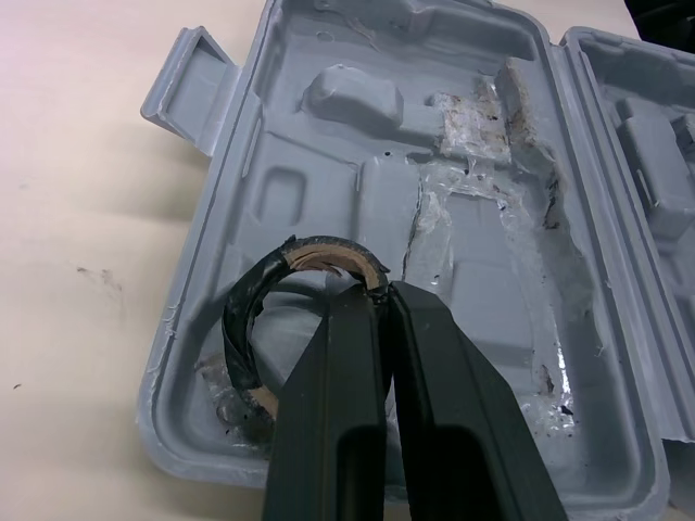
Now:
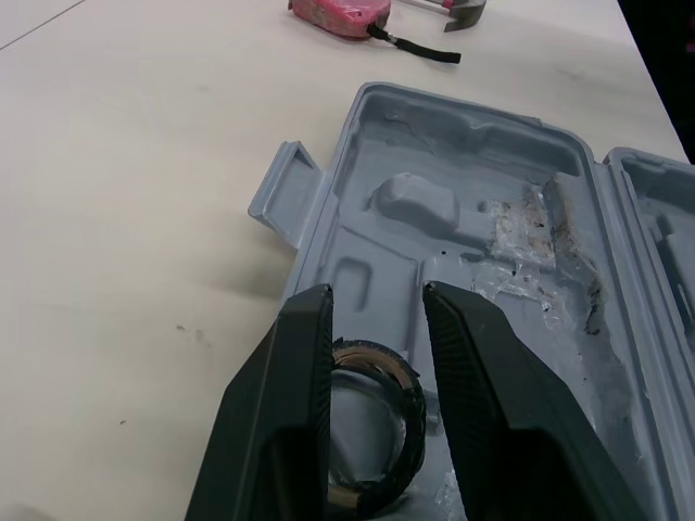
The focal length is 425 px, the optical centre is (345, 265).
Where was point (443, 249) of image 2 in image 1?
[387, 149]
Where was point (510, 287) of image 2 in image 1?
[463, 187]
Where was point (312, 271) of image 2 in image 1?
[231, 183]
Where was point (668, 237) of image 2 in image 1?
[628, 121]
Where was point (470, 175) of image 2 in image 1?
[415, 67]
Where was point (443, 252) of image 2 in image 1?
[387, 153]
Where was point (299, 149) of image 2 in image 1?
[202, 36]
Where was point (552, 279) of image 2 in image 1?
[507, 175]
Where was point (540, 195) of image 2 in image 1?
[492, 86]
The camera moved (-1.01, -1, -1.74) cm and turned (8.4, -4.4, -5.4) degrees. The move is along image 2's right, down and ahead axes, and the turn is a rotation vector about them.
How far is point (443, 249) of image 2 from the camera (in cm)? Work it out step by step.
In image 1: (387, 149)
Lens distortion: small
Corrected for the turn = (387, 149) rotated by (-8.4, 4.4, 5.4) degrees = (426, 219)
Parallax in y = 219 - 249 = -30 px
Pixels from centre = 219 - 265 = -46 px
Depth = (focal length * move down - pixels from centre * move ahead) / parallax = (425 * (-1) - (-46) * (-1.74)) / (-30) = (-425 - 80.04) / (-30) = -505.04 / (-30) = 16.8 cm
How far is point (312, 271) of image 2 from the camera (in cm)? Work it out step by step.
In image 1: (231, 183)
Lens distortion: small
Corrected for the turn = (231, 183) rotated by (-8.4, 4.4, 5.4) degrees = (272, 239)
Parallax in x = 272 - 312 = -40 px
Pixels from centre = 272 - 345 = -73 px
Depth = (focal length * move right - pixels from centre * move ahead) / parallax = (425 * (-1.01) - (-73) * (-1.74)) / (-40) = (-429.25 - 127.02) / (-40) = -556.27 / (-40) = 13.9 cm
